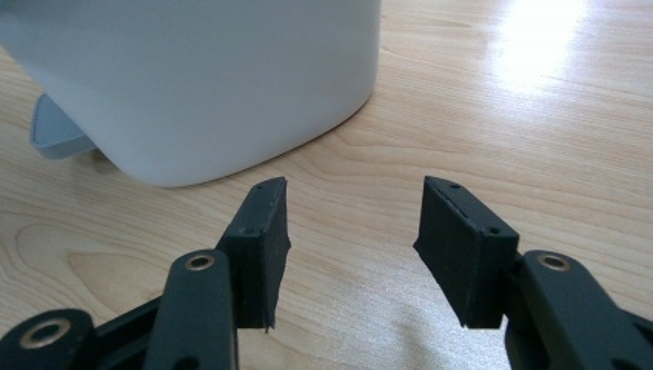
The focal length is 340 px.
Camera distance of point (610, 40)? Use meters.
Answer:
Close to 0.234m.
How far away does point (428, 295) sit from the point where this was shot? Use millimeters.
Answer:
About 137mm.
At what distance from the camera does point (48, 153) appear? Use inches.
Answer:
Its depth is about 7.2in.
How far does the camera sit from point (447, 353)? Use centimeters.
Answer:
That's 12.3cm.
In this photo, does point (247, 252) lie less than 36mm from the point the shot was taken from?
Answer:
No.
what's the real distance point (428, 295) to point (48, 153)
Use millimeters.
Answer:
Close to 210mm.
